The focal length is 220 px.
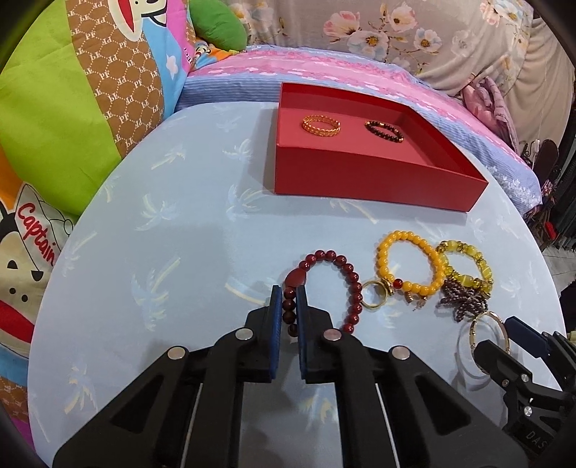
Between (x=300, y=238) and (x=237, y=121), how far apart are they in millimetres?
227

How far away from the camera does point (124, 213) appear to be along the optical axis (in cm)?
16.5

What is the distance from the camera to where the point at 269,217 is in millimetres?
176

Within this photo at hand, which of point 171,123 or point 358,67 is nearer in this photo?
point 171,123

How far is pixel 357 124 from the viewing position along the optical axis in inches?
12.68

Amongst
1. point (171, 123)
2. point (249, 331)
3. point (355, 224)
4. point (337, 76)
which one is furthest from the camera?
point (337, 76)

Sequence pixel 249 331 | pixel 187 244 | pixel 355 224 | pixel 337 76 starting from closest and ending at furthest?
pixel 249 331, pixel 187 244, pixel 355 224, pixel 337 76

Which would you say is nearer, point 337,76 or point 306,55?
point 337,76

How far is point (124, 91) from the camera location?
0.642 feet

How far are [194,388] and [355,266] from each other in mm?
130

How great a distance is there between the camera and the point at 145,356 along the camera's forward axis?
99 mm

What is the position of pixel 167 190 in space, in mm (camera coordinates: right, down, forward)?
(-115, -41, 187)

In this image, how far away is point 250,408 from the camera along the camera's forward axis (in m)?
0.091

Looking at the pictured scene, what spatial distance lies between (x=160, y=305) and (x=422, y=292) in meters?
0.180

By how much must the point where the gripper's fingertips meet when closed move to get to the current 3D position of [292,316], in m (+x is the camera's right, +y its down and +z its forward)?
(0.003, 0.012, -0.011)

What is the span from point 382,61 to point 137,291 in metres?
1.361

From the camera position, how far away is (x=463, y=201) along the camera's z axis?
19.2 cm

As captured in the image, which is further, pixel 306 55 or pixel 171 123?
pixel 306 55

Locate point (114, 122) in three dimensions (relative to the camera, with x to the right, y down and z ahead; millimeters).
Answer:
(-231, -148, 198)

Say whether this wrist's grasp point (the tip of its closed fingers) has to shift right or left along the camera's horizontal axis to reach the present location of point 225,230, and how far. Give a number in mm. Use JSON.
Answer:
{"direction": "left", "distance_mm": 48}

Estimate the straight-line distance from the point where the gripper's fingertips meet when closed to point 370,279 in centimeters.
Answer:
6.1

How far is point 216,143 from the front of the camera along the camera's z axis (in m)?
0.247

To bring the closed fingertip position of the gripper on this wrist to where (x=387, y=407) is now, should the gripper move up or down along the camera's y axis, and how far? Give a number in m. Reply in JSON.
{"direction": "down", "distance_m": 0.021}

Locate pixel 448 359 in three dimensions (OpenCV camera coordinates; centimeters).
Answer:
(11.4, 9.0, 10.8)

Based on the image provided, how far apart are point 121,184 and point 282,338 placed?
22.8 cm

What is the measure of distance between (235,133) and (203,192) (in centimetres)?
12.3

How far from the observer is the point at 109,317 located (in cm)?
10.7
